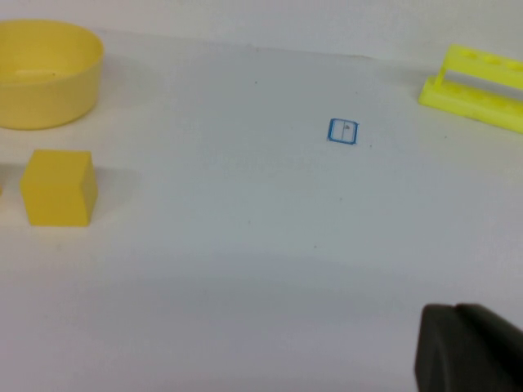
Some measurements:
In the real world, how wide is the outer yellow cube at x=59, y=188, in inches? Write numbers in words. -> Two inches
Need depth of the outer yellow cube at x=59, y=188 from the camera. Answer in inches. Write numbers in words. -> Twelve inches
